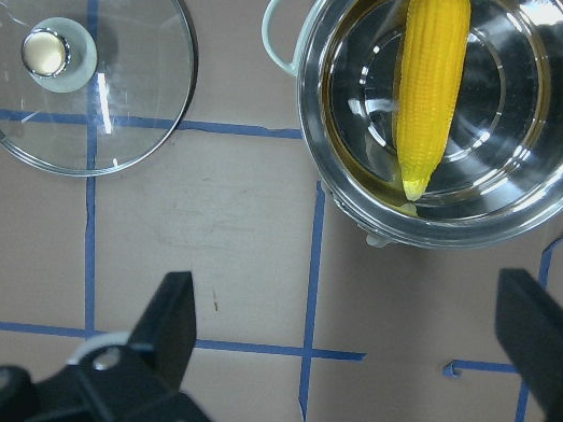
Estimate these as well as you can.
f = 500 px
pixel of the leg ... not in view
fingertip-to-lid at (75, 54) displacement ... 23.1 cm to the left / 7.2 cm up / 31.7 cm forward
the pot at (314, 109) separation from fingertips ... 23.2 cm
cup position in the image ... not in view
